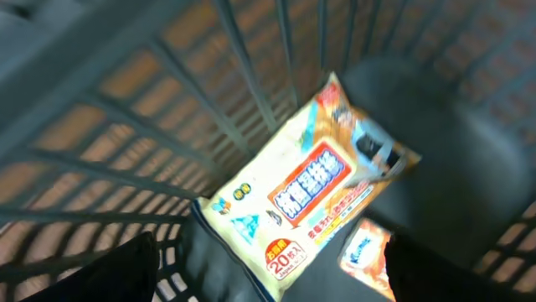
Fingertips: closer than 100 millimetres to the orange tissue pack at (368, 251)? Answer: No.
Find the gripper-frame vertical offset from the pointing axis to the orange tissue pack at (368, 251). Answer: Down: 130 millimetres.
